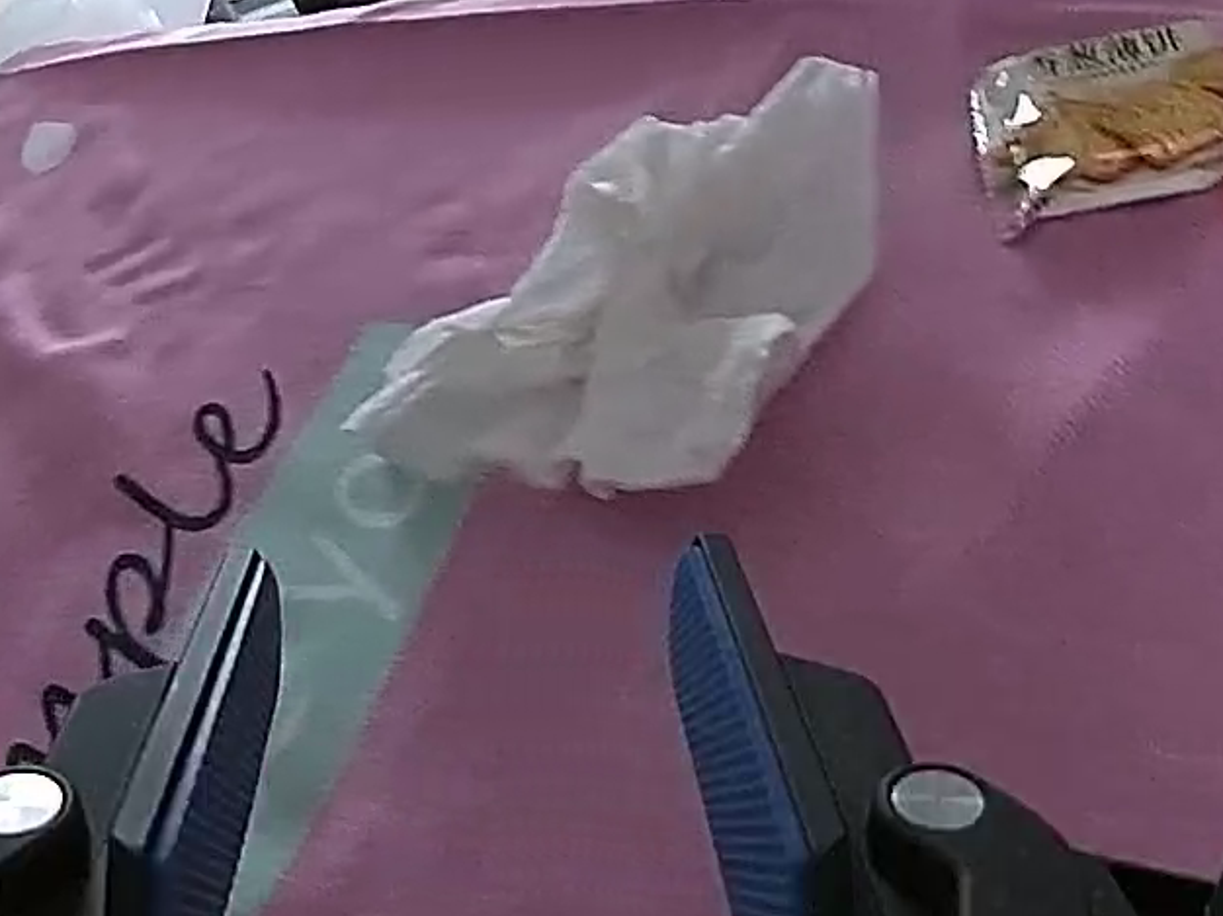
Longest side of the crumpled white tissue — how long? Tell me briefly. The span of the crumpled white tissue along its longest direction is 0.102 m.
Give me the range from the camera to the crumpled white tissue. Tell me briefly. The z-distance from the camera to the crumpled white tissue is 0.216 m.
